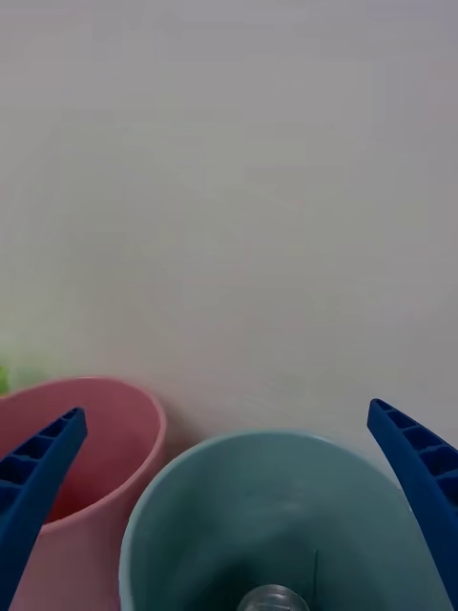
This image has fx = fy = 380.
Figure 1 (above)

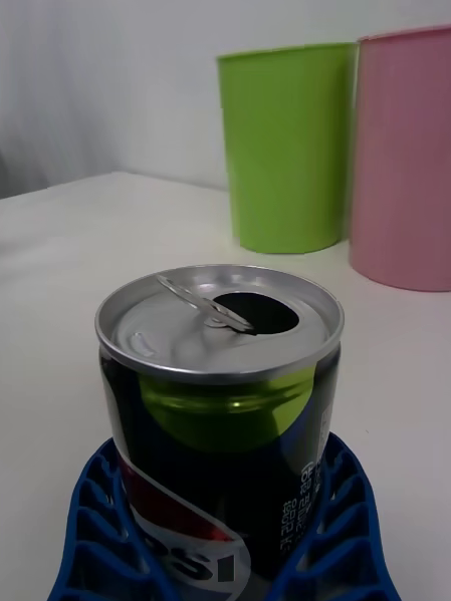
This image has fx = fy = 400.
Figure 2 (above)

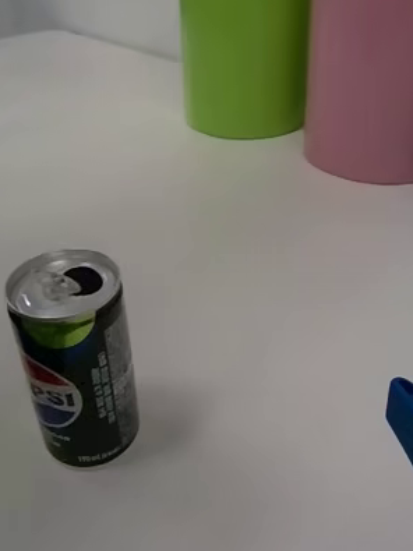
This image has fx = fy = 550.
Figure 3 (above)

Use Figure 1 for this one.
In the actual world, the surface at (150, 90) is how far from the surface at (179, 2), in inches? 2.3 inches
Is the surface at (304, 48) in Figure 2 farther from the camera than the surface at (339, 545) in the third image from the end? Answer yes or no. yes
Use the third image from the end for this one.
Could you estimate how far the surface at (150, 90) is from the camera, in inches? 10.6 inches
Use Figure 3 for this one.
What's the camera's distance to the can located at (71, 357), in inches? 9.4 inches
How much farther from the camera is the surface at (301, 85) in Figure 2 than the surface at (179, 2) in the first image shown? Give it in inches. 5.8 inches
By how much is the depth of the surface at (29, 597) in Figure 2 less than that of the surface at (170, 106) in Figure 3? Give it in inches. 21.4 inches
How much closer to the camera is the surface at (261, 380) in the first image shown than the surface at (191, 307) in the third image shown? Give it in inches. 3.4 inches
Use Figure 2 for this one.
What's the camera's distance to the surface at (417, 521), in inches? 7.8 inches
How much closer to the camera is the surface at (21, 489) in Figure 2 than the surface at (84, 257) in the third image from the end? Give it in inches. 4.3 inches
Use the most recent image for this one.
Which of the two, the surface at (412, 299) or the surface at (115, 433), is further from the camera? the surface at (412, 299)
